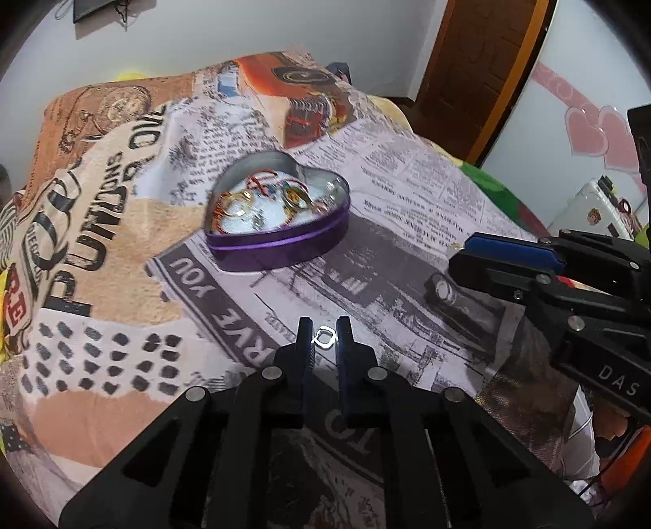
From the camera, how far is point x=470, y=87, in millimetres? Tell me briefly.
Roughly 1243 mm.
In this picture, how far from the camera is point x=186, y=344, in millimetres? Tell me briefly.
109 mm or so.
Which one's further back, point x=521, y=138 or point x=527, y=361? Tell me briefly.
Point x=521, y=138 is deeper.
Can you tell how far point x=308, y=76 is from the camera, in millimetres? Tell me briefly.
Close to 484 mm.
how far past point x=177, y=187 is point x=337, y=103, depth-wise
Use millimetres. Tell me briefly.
About 159 mm further away.
